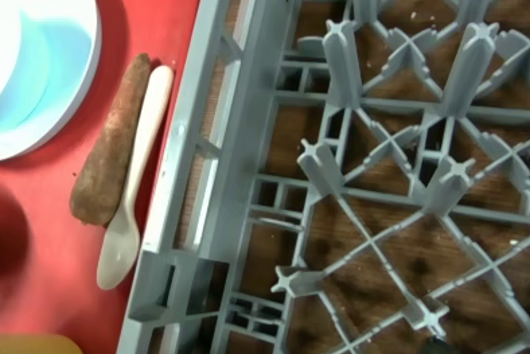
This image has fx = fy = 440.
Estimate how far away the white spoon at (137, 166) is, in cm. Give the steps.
Actual size ≈ 15.5 cm
Opposite edges: (111, 287), (159, 66)
Apparent size = √((159 − 111)² + (287 − 66)²) = 226 px
Distance = focal length × actual size ÷ apparent size = 440 × 15.5 ÷ 226 = 30.2 cm
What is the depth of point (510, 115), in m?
0.215
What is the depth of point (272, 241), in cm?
26.1
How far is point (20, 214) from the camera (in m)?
0.344
